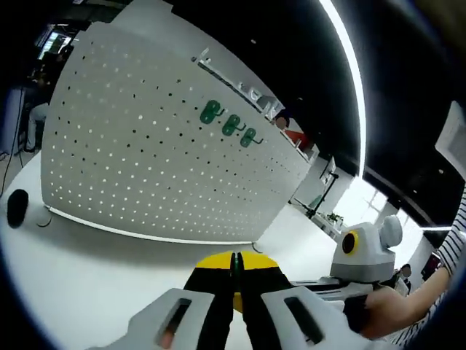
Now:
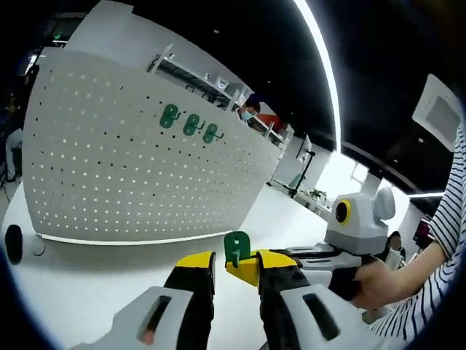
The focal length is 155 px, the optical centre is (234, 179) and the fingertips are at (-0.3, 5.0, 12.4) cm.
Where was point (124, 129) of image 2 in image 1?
[162, 116]
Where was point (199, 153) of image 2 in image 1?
[233, 156]
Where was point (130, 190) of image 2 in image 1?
[156, 181]
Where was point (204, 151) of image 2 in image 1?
[240, 154]
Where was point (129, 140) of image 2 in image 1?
[165, 129]
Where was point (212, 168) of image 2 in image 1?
[243, 174]
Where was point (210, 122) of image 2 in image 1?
[249, 126]
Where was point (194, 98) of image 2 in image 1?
[237, 99]
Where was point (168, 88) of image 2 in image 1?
[213, 83]
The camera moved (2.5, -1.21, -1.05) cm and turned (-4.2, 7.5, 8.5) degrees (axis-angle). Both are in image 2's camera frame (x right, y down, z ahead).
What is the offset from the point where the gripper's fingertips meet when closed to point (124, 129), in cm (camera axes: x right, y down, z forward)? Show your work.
In image 1: (162, 116)
Lens distortion: too large to triangulate
Depth ≈ 19.8 cm
Right of the camera ≈ -18.1 cm
Down from the camera ≈ -8.3 cm
From the fingertips = (right, down, depth) − fingertips = (-18.1, -8.3, 19.8) − (-0.3, 5.0, 12.4) = (-17.8, -13.3, 7.4) cm
Between the fingers? no
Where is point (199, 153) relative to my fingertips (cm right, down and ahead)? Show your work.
In image 1: (233, 156)
Lens distortion: small
Without the rotation = (233, 156) rotated by (4.2, -7.5, -8.5) degrees = (208, 146)
Shift in x = 208 − 199 = 9 px, too small to triangulate
Depth ≈ 32.7 cm
Right of the camera ≈ -7.7 cm
Down from the camera ≈ -5.7 cm
From the fingertips = (right, down, depth) − fingertips = (-7.7, -5.7, 32.7) − (-0.3, 5.0, 12.4) = (-7.4, -10.7, 20.3) cm
Between the fingers? no
